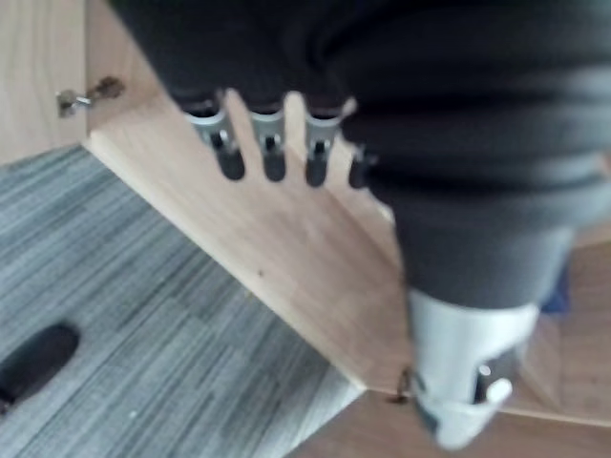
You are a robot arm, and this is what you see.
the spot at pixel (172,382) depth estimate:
21.1 inches.
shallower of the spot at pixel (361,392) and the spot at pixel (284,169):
The spot at pixel (284,169).
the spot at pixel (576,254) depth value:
23.4 inches.
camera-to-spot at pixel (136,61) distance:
17.1 inches.
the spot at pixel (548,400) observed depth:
16.5 inches.
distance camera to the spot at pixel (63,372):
17.9 inches.
